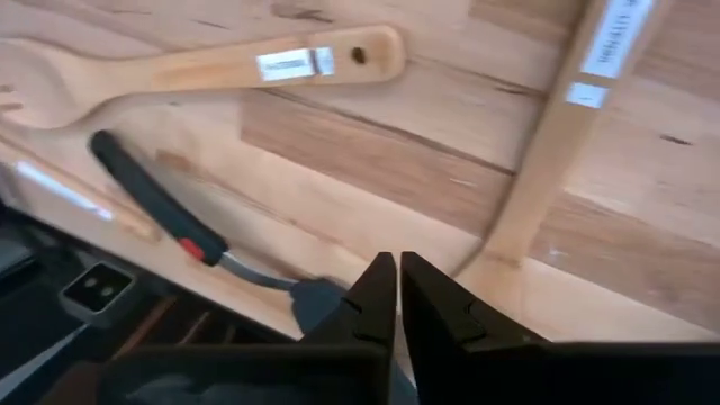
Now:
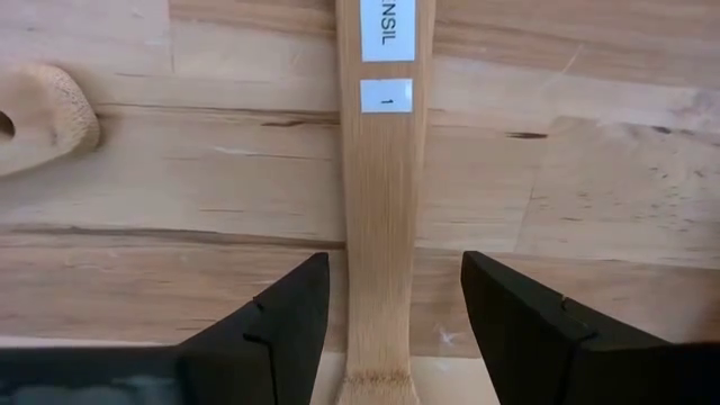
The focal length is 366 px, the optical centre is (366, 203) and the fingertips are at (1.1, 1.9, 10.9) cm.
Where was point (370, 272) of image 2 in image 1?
[525, 196]
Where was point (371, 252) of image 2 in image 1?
[532, 183]
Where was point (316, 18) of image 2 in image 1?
[560, 33]
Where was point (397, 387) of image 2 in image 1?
[510, 270]
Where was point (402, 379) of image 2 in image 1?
[514, 266]
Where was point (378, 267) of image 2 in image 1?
[533, 193]
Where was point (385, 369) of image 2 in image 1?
[509, 256]
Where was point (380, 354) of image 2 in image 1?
[510, 247]
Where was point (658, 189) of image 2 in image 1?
out of view
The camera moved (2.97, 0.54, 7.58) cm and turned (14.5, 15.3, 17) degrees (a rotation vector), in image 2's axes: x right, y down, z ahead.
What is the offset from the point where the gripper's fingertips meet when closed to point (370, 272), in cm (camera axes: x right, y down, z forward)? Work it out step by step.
Match in image 1: (525, 196)
Lens distortion: small
Without the rotation = (525, 196) rotated by (-14.5, -15.3, -17) degrees = (426, 256)
Parallax in x = 426 - 370 = 56 px
Pixels from centre = 426 - 366 = 60 px
Depth = (focal length * move right - pixels from centre * move ahead) / parallax = (366 * 2.97 - 60 * 7.58) / 56 = (1087.02 - 454.8) / 56 = 632.22 / 56 = 11.3 cm
Right of the camera = (x - centre x) * depth / focal length = (370 - 366) * 11.3 / 366 = 0.1 cm
Down from the camera = (y - centre y) * depth / focal length = (272 - 203) * 11.3 / 366 = 2.1 cm
From the fingertips = (right, down, depth) - fingertips = (0.1, 2.1, 11.3) - (1.1, 1.9, 10.9) = (-1.0, 0.2, 0.4) cm
Between the fingers? yes
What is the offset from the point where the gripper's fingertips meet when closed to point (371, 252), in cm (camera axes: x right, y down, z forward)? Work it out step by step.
Match in image 1: (532, 183)
Lens distortion: small
Without the rotation = (532, 183) rotated by (-14.5, -15.3, -17) degrees = (427, 243)
Parallax in x = 427 - 371 = 56 px
Pixels from centre = 427 - 366 = 61 px
Depth = (focal length * move right - pixels from centre * move ahead) / parallax = (366 * 2.97 - 61 * 7.58) / 56 = (1087.02 - 462.38) / 56 = 624.64 / 56 = 11.2 cm
Right of the camera = (x - centre x) * depth / focal length = (371 - 366) * 11.2 / 366 = 0.2 cm
Down from the camera = (y - centre y) * depth / focal length = (252 - 203) * 11.2 / 366 = 1.5 cm
From the fingertips = (right, down, depth) - fingertips = (0.2, 1.5, 11.2) - (1.1, 1.9, 10.9) = (-0.9, -0.4, 0.3) cm
Between the fingers? yes
